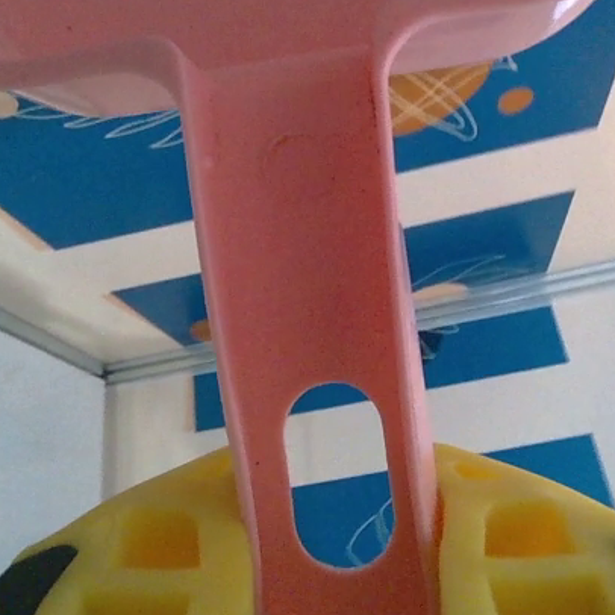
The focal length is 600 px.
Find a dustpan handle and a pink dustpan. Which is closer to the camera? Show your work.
Dustpan handle: at (288, 141), depth: about 7.9 cm
Pink dustpan: at (262, 12), depth: about 10.8 cm
Depths: 7.9 < 10.8
Answer: dustpan handle
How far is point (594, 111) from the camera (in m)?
0.605
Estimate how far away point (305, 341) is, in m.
0.078
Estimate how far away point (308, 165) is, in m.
0.079
